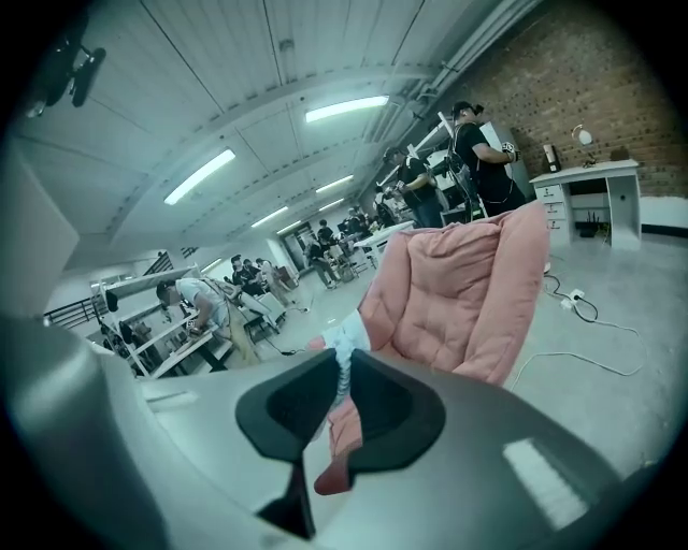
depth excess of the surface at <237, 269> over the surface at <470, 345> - 2.50 meters
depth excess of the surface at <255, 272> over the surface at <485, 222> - 2.61 meters
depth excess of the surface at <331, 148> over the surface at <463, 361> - 2.71 meters
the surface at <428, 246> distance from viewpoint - 0.53 meters
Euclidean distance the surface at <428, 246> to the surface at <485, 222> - 0.21 meters
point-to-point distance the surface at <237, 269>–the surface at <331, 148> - 3.20 meters
